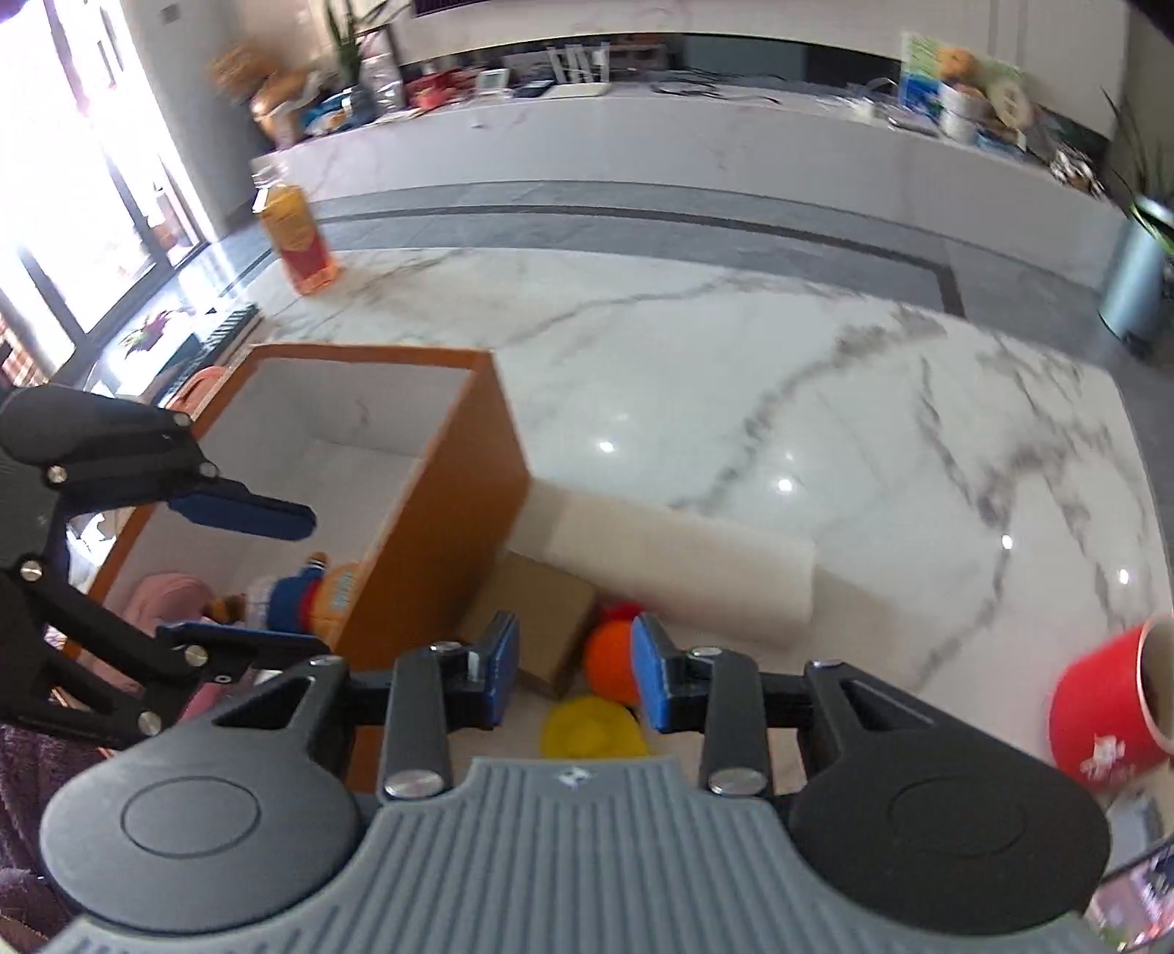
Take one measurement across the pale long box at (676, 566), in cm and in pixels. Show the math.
True size ≈ 17.2 cm
Edge pixels: (513, 528), (815, 599)
Size in pixels = √((815 − 513)² + (599 − 528)²) = 310 px
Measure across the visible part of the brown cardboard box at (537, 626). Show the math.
True size ≈ 5.8 cm
Edge pixels: (474, 599), (580, 645)
Size in pixels = √((580 − 474)² + (645 − 599)²) = 116 px
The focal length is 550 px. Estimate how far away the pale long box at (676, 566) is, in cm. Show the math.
Depth = focal length × true size / size in pixels = 550 × 17.2 / 310 = 30.5 cm
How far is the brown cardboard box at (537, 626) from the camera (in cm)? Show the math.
Depth = focal length × true size / size in pixels = 550 × 5.8 / 116 = 27.5 cm
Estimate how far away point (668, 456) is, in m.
0.366
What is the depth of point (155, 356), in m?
0.522
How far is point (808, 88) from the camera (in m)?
1.258
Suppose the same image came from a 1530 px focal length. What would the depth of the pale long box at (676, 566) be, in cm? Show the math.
Depth = focal length × true size / size in pixels = 1530 × 17.2 / 310 = 84.9 cm
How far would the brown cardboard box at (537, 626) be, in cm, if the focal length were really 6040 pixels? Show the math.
Depth = focal length × true size / size in pixels = 6040 × 5.8 / 116 = 302.0 cm
